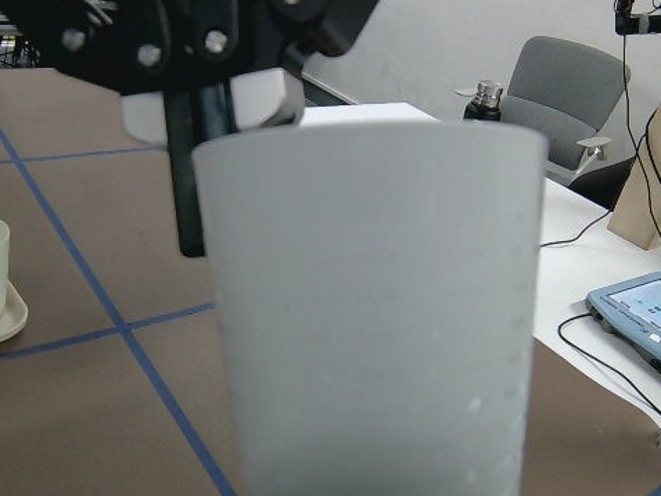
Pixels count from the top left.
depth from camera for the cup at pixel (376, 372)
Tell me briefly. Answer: I'd say 0.111 metres.
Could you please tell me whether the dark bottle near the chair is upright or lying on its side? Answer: It's standing upright.
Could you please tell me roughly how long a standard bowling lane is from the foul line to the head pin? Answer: About 18 metres (60 feet).
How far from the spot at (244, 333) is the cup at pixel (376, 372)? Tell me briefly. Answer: Roughly 0.027 metres in a straight line.
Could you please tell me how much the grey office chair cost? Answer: Sorry, the photo can't show its price.
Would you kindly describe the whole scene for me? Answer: A pale cup-like container fills the middle of the view, with dark gripper parts above it and a brown surface marked with blue lines below. To the right there is a white surface with a device that has a screen, along with some cables. A grey office chair and a dark bottle can be seen in the background.
